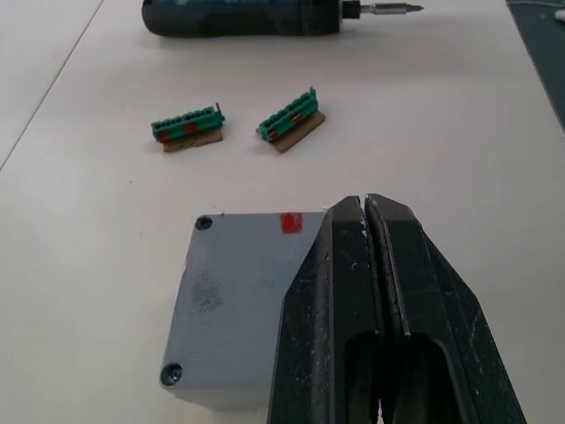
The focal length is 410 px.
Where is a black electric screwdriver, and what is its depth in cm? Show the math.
Pixel: (296, 9)
Opposite edges: (142, 17), (417, 5)
Size in pixels = √((417 − 142)² + (17 − 5)²) = 275 px
Real size ≈ 21.2 cm
Distance = focal length × real size / size in pixels = 410 × 21.2 / 275 = 31.6 cm
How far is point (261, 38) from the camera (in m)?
0.323
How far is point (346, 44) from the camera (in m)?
0.311
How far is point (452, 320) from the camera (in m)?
0.060
